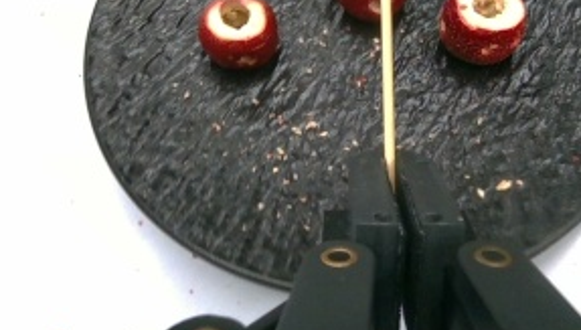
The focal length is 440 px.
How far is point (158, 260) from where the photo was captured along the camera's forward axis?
0.16 metres

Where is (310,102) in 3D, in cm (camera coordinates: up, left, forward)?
(2.4, -0.8, 16.7)

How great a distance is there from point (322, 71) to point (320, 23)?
0.080ft

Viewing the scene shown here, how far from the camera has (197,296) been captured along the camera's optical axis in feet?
0.51

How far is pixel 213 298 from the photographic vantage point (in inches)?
6.04

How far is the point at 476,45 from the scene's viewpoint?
0.494 feet

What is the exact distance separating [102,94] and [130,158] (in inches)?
1.14

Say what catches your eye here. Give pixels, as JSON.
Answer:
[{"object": "skewer", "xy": [387, 71]}]

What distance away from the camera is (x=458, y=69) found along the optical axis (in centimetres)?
16.4

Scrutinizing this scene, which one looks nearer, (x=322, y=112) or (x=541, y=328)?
(x=541, y=328)

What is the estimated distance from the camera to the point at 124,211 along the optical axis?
0.559ft

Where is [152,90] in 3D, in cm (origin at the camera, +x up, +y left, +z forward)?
(2.8, 5.0, 16.9)

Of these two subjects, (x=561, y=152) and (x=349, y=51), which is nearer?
(x=561, y=152)

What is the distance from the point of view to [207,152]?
15.8cm

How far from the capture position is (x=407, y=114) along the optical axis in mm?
160

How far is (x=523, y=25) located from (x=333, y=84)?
2.84 inches

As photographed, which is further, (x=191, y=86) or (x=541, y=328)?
(x=191, y=86)
